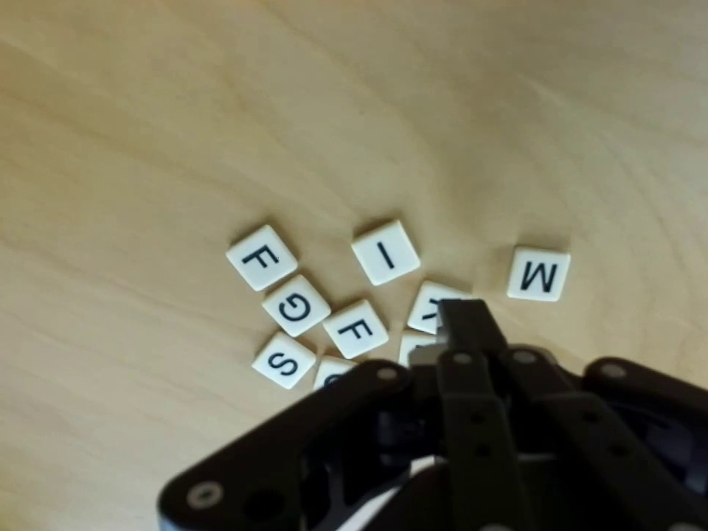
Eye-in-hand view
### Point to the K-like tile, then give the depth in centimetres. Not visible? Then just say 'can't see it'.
(425, 308), 19.6 cm

